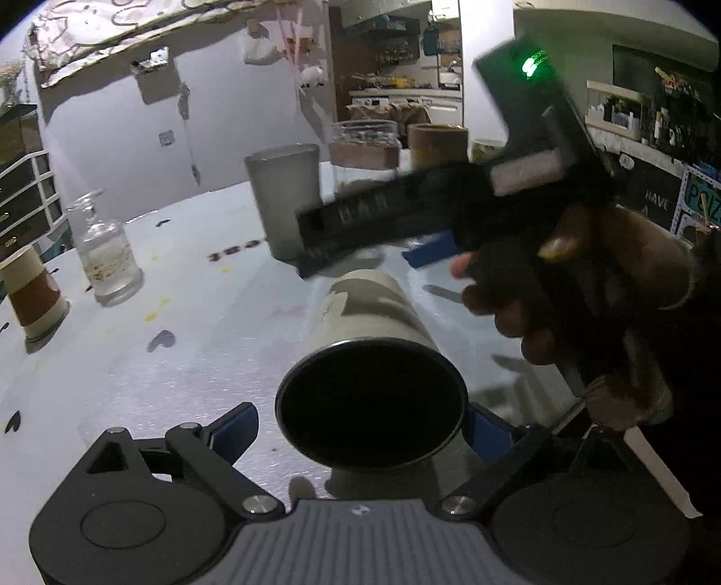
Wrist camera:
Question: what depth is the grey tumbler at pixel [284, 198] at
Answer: Maybe 297 mm.

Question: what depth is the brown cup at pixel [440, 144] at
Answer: Maybe 322 mm.

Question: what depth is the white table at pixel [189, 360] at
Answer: Maybe 235 mm.

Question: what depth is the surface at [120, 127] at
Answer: Maybe 788 mm.

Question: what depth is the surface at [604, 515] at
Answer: Maybe 45 mm.

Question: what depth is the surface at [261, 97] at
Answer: Maybe 990 mm.

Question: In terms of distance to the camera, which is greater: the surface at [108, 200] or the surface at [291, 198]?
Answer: The surface at [108, 200] is more distant.

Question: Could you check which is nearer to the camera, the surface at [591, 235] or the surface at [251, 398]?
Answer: The surface at [591, 235] is in front.

